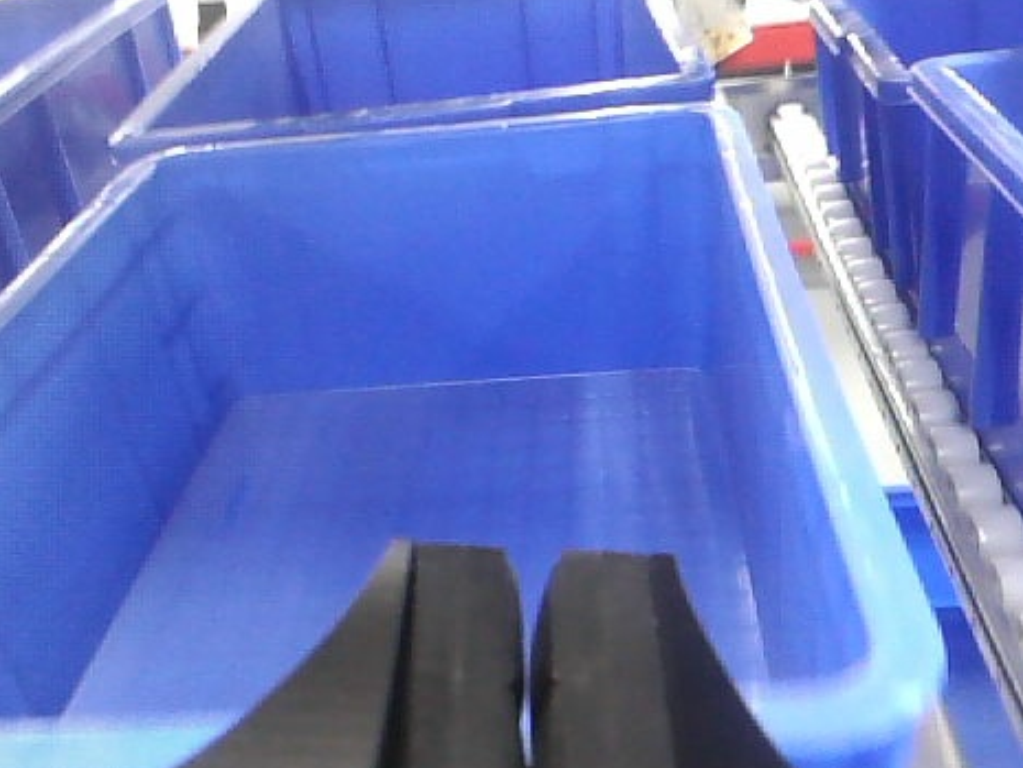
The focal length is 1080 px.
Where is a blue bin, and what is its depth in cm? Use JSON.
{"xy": [557, 34], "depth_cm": 100.8}
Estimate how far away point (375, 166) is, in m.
0.597
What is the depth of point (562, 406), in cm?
62.1
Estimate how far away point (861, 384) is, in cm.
70.8
